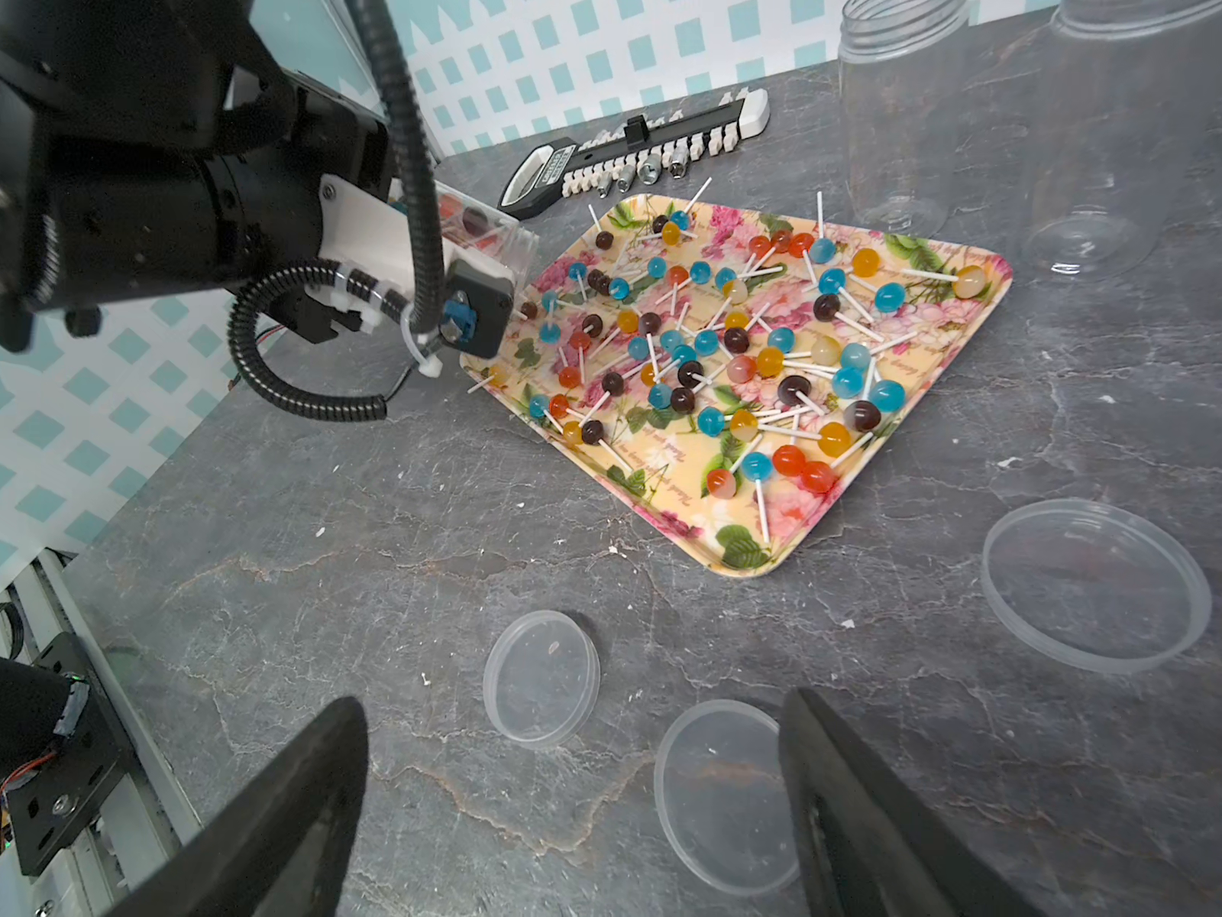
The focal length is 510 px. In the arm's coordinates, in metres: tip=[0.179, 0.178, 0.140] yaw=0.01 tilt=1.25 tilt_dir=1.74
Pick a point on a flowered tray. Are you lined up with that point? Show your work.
Flowered tray: pixel (746, 555)
Where the gripper would land if lowered vertically: (722, 846)
Error right in the image ≈ 0.032 m
Error up in the image ≈ 0.101 m
Image right, in the arm's axes = (cos(yaw), sin(yaw)) = (cos(0.01), sin(0.01)) = (1.000, 0.010)
Image up, in the arm's axes = (-sin(yaw), cos(yaw)) = (-0.010, 1.000)
Move = error right × image right + error up × image up = 0.032 × (1.000, 0.010) + 0.101 × (-0.010, 1.000) = (0.031, 0.101) m
New position = tip + move = (0.179, 0.178) + (0.031, 0.101) = (0.210, 0.279) m
Length of the move = √(0.031² + 0.101²) = 0.106 m
Lined up (within 0.02 m)? 0.106 ≥ 0.02, so no
